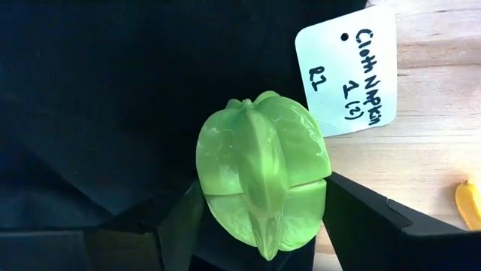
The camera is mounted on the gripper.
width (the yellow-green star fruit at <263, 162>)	0.050 m
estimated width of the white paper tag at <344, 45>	0.037 m
